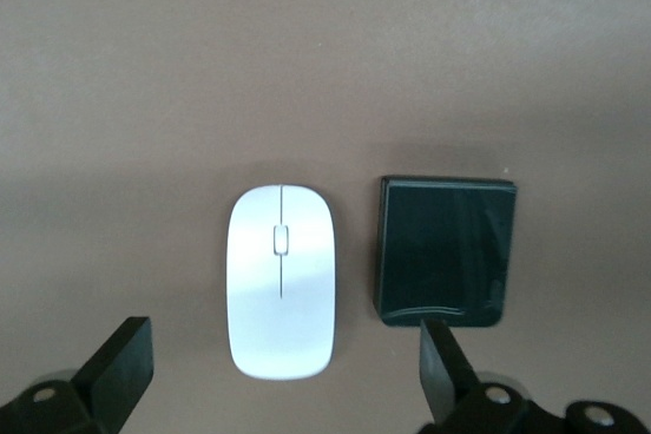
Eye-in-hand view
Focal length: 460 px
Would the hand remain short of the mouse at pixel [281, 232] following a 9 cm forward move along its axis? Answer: no
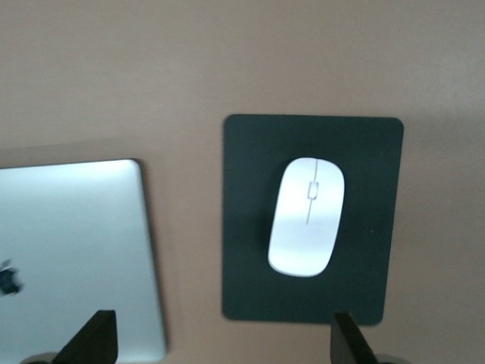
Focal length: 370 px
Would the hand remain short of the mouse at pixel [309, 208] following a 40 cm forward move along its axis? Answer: no
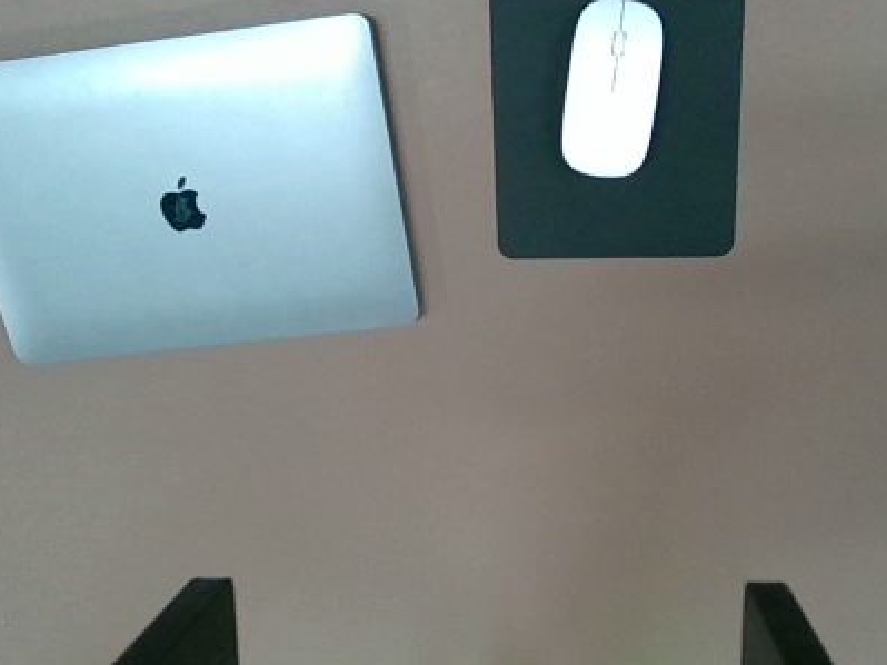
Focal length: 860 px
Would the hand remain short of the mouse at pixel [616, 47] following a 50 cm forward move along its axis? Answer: no
